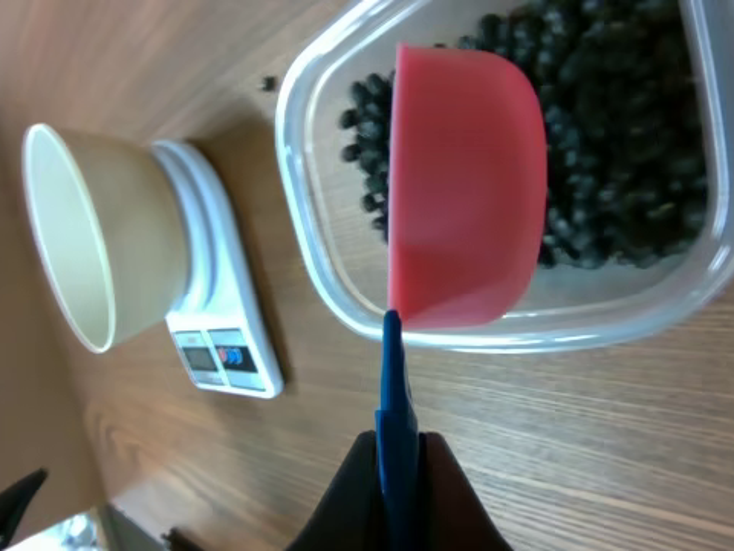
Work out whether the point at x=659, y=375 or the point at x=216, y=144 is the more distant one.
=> the point at x=216, y=144
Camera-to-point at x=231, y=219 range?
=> 38.4 centimeters
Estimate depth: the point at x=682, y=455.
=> 18.9 centimeters
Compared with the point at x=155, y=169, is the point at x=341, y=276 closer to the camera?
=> yes
